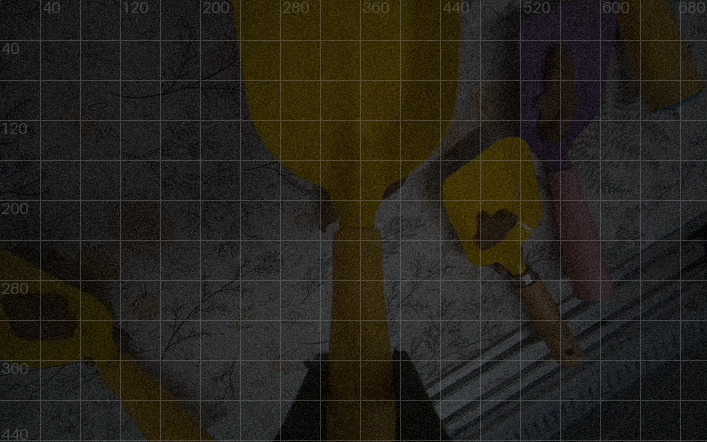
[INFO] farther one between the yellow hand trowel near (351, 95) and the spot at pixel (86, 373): the spot at pixel (86, 373)
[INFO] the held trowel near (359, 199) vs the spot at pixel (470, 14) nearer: the held trowel near (359, 199)
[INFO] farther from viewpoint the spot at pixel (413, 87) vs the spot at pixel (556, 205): the spot at pixel (556, 205)
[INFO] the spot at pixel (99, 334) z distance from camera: 6.9 inches
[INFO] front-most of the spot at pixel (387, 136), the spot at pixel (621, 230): the spot at pixel (387, 136)
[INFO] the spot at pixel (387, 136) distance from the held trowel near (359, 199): 0.9 inches
